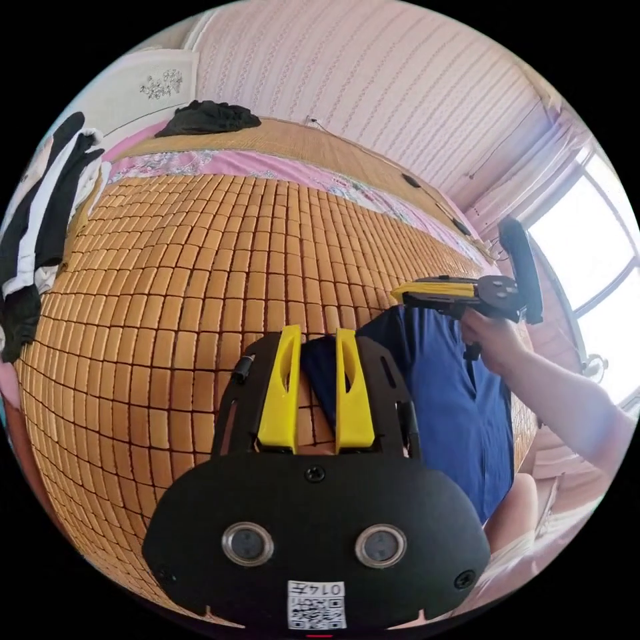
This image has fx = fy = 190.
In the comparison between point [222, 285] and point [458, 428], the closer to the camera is point [222, 285].
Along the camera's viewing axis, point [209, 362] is 166 mm out.
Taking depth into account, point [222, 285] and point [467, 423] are 459 mm apart.
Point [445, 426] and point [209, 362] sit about 345 mm from each other.
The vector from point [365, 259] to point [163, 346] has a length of 333 mm.
